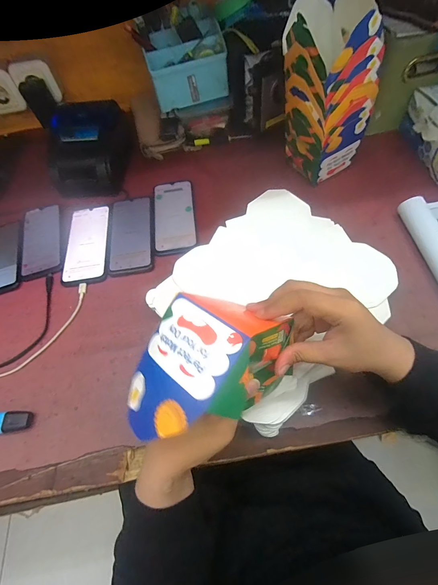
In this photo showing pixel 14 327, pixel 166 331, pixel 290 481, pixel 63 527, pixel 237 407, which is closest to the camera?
pixel 237 407

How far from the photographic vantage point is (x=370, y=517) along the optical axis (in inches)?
15.70

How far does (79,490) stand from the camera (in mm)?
354

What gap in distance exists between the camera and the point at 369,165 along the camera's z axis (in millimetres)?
563

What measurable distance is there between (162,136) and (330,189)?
347 mm

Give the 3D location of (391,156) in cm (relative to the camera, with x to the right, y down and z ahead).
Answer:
(35.5, -28.0, 59.6)

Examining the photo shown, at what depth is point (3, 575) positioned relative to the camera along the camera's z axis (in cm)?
90.2

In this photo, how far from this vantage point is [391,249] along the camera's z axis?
0.469 m

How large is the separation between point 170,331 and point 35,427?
28.0 cm

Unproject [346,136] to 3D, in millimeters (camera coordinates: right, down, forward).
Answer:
(209, -255, 474)

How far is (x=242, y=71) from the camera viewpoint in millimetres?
555

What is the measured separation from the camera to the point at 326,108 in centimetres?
41.2

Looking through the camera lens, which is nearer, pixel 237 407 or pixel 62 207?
pixel 237 407

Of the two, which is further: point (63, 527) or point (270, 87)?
point (63, 527)

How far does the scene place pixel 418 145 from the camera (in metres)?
0.532

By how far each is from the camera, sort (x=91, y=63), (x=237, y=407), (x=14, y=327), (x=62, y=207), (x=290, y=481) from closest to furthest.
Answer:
1. (x=237, y=407)
2. (x=290, y=481)
3. (x=14, y=327)
4. (x=62, y=207)
5. (x=91, y=63)

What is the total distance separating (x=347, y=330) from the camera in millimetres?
258

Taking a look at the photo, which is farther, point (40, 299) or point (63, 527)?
point (63, 527)

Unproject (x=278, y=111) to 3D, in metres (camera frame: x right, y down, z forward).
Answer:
(0.112, -0.340, 0.543)

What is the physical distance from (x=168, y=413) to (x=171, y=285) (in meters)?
0.241

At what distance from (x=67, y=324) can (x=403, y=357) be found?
0.455 metres

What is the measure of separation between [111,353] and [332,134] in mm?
480

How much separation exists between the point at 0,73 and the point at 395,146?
0.822 m
